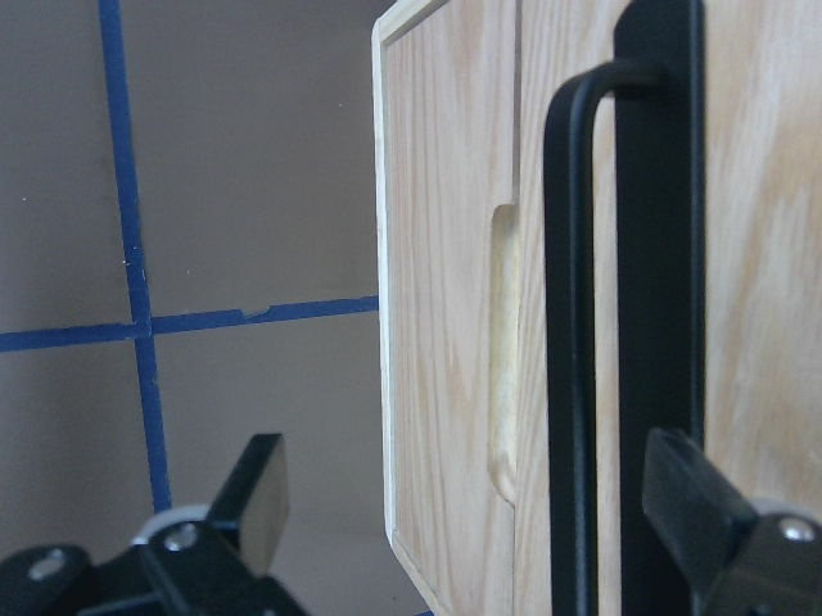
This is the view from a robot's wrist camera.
[request] do i go right to grab the handle @ <655, 73>? True or false?
[reply] true
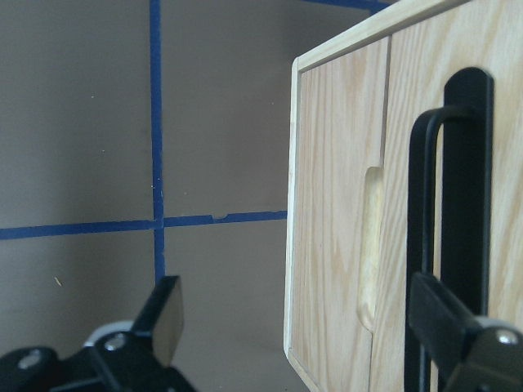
[request] do i go right to grab the handle @ <466, 113>? True or false?
[reply] true
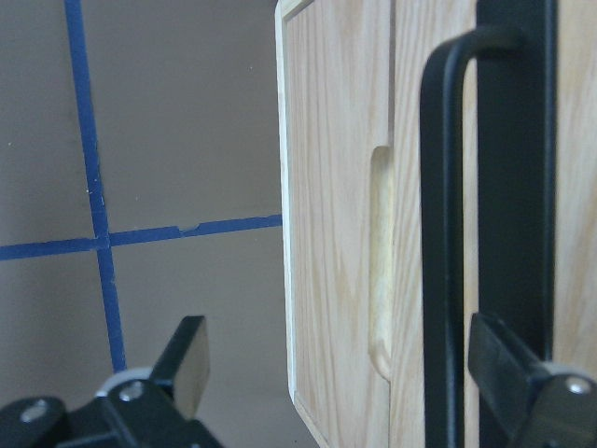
[request] do i go right to grab the handle @ <490, 41>? True or false?
[reply] true
